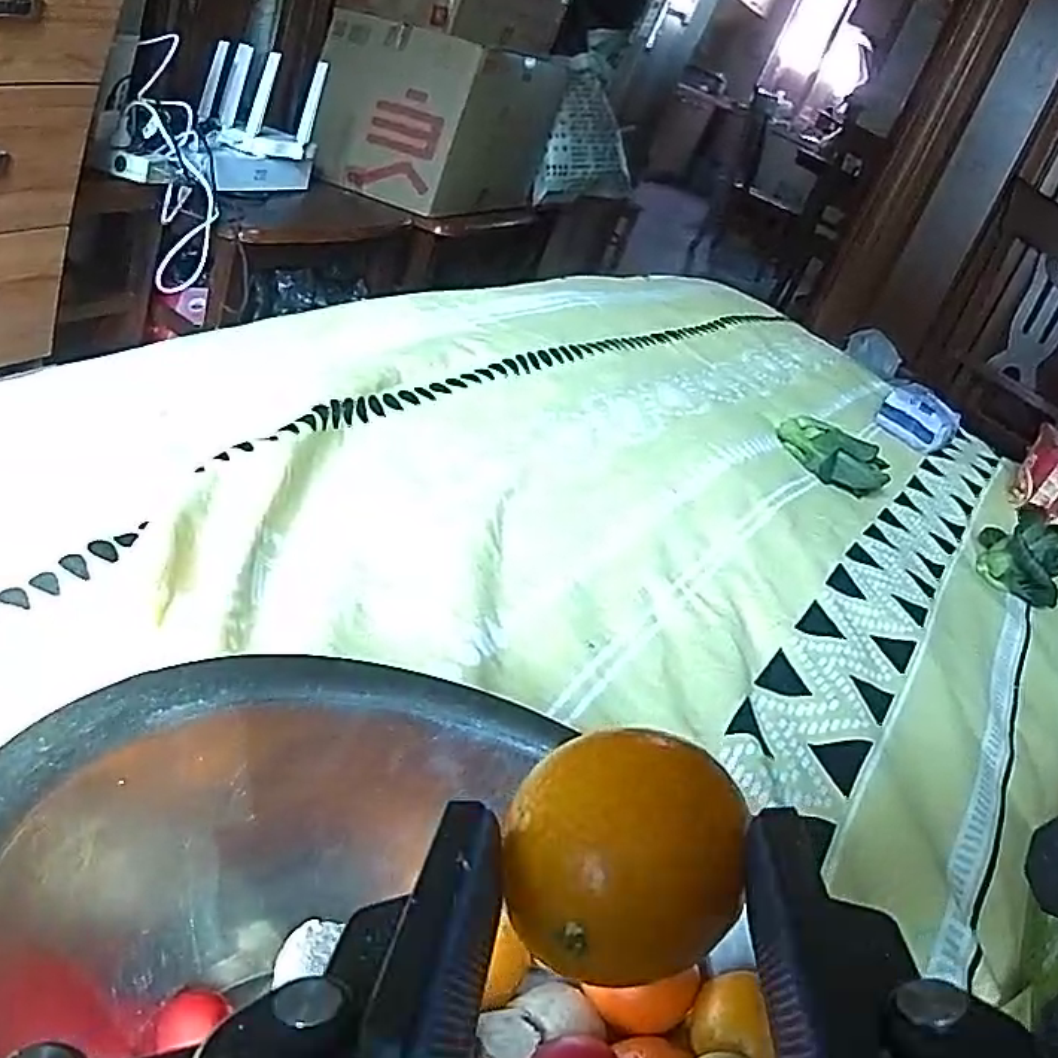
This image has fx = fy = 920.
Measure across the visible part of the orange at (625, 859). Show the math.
True size ≈ 3.6 cm
Opposite edges: (625, 727), (625, 988)
Apparent size = 988 − 727 = 261 px
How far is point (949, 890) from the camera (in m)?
0.428
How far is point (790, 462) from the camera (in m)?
0.832
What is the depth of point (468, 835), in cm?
10.7
